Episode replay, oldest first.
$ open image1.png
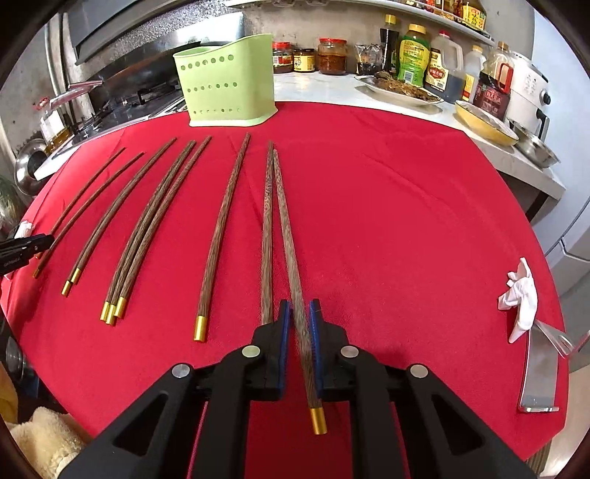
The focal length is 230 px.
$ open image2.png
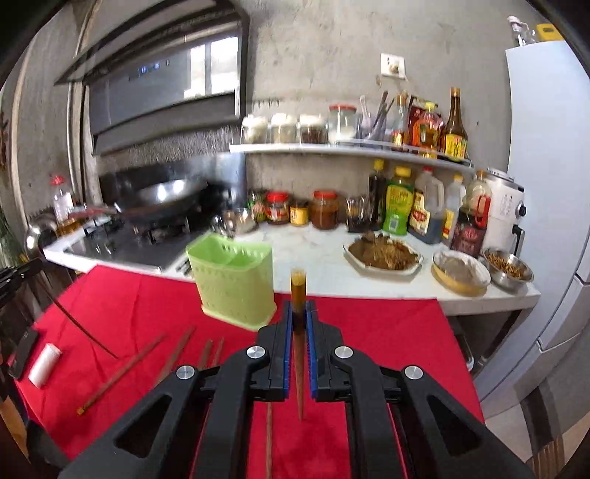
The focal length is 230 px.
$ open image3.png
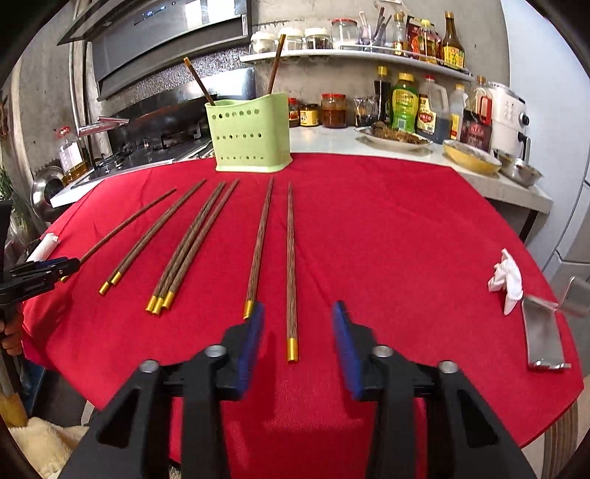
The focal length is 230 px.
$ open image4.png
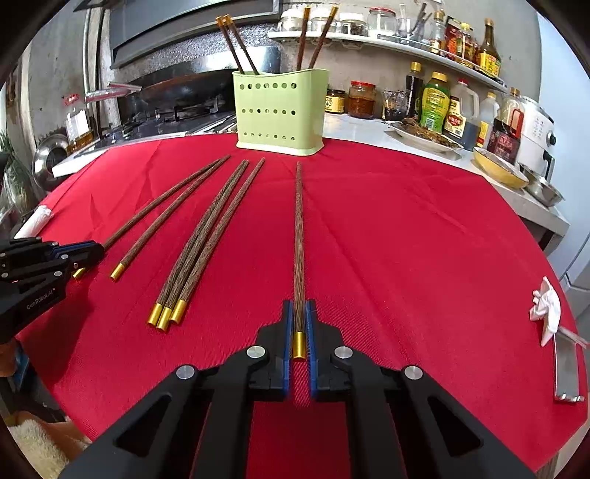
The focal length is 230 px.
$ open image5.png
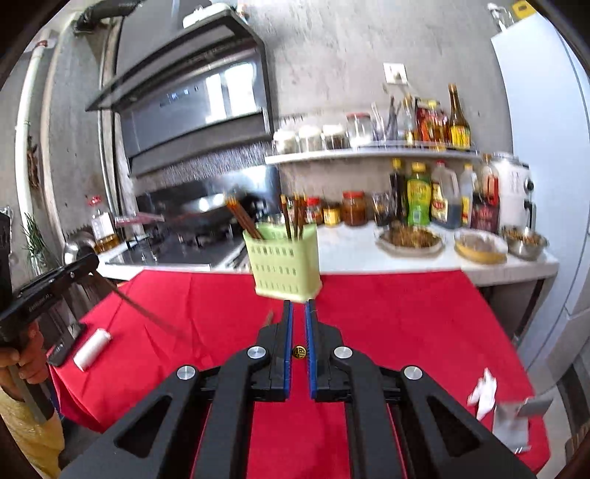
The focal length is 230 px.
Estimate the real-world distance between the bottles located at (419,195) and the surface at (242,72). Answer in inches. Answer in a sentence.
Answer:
The 3D distance between the bottles located at (419,195) and the surface at (242,72) comes to 33.6 in.
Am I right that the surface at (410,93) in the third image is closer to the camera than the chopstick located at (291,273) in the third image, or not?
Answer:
Nope
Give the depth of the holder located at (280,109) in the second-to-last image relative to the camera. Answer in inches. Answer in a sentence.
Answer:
The holder located at (280,109) in the second-to-last image sits 11.1 in from the camera.
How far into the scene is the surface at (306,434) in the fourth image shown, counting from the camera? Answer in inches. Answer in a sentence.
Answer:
Measured from the camera, the surface at (306,434) in the fourth image shown is 3.3 in away.
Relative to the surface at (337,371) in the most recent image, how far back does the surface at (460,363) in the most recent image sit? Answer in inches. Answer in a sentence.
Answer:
The distance from the camera to the surface at (460,363) in the most recent image exceeds that to the surface at (337,371) in the most recent image by 6.8 in.
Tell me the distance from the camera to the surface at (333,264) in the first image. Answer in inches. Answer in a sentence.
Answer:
From the look of it, the surface at (333,264) in the first image is 6.0 in from the camera.
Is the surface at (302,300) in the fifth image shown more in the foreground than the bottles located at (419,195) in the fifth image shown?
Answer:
Yep
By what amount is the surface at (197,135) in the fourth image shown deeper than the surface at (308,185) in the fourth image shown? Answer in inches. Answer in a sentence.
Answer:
Relative to the camera, the surface at (197,135) in the fourth image shown is deeper than the surface at (308,185) in the fourth image shown by 6.7 in.
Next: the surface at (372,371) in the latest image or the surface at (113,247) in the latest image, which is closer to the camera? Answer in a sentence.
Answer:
For the surface at (372,371) in the latest image versus the surface at (113,247) in the latest image, closer to the camera is the surface at (372,371) in the latest image.
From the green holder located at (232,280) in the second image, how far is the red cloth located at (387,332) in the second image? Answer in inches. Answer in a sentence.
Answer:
As the crow flies, the green holder located at (232,280) in the second image to the red cloth located at (387,332) in the second image is 11.3 in.
